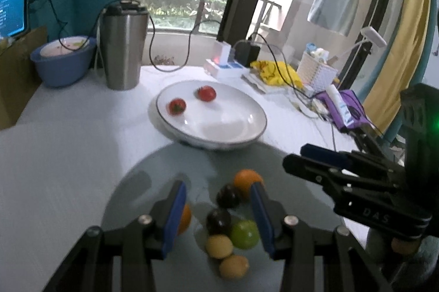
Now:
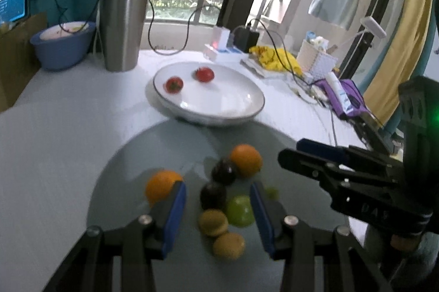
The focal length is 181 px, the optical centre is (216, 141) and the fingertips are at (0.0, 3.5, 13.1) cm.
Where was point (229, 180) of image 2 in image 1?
[233, 203]
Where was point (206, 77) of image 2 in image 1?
[209, 97]
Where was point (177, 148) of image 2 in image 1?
[182, 173]
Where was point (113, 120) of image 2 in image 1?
[117, 143]
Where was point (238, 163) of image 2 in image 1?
[242, 189]
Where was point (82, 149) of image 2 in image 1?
[88, 173]
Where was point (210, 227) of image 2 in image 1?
[216, 250]
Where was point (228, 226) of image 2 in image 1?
[233, 248]
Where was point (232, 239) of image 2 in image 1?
[236, 261]
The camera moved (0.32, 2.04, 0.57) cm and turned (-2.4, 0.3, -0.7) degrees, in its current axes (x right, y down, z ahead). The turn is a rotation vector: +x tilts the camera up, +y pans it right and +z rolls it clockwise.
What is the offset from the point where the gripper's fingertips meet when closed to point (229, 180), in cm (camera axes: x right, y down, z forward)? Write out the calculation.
In image 1: (233, 203)
Lens distortion: too large to triangulate
Estimated depth ≈ 17.7 cm
Right of the camera = (x - centre x) · depth / focal length = (229 - 216) · 17.7 / 181 = 1.3 cm
Down from the camera = (y - centre y) · depth / focal length = (180 - 141) · 17.7 / 181 = 3.8 cm
Offset = (right, down, depth) - fingertips = (1.3, 3.8, 17.7) - (0.0, 3.5, 13.1) = (1.3, 0.3, 4.6) cm
Between the fingers? no
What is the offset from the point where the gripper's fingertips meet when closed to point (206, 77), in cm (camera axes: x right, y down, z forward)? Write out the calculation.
In image 1: (209, 97)
Lens distortion: too large to triangulate
Estimated depth ≈ 30.7 cm
Right of the camera ≈ -1.7 cm
Down from the camera ≈ -11.3 cm
Offset = (right, down, depth) - fingertips = (-1.7, -11.3, 30.7) - (0.0, 3.5, 13.1) = (-1.7, -14.8, 17.6) cm
Between the fingers? no
